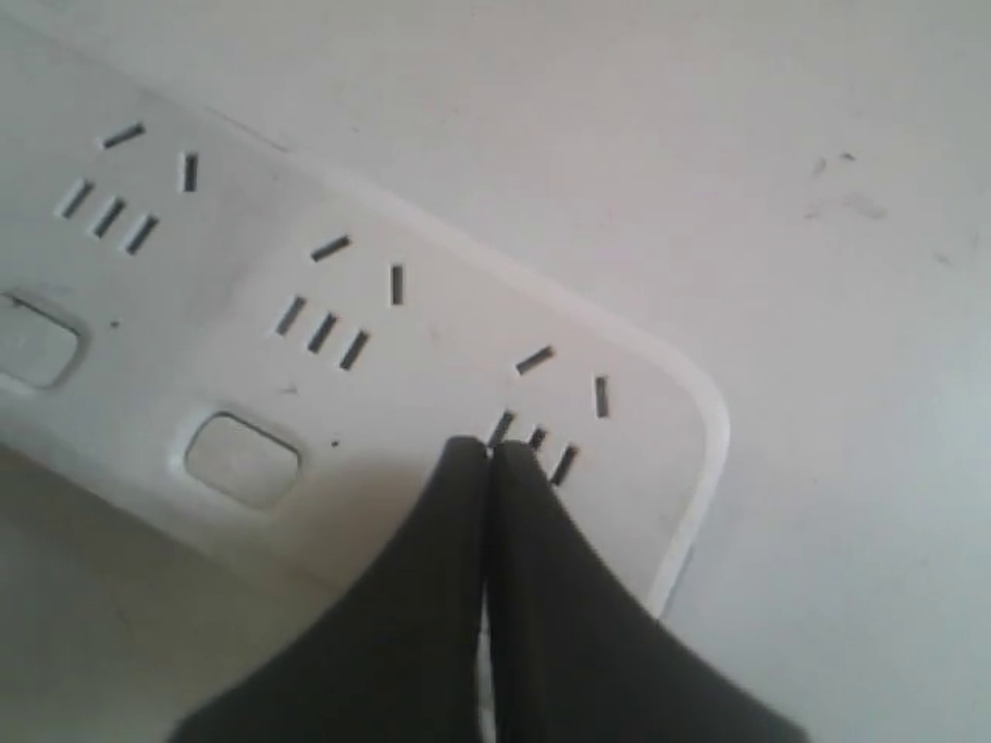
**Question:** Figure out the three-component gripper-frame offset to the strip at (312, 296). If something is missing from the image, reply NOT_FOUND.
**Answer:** left: 3.2 centimeters; up: 3.0 centimeters; forward: 3.1 centimeters

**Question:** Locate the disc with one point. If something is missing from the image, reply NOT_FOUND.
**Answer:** NOT_FOUND

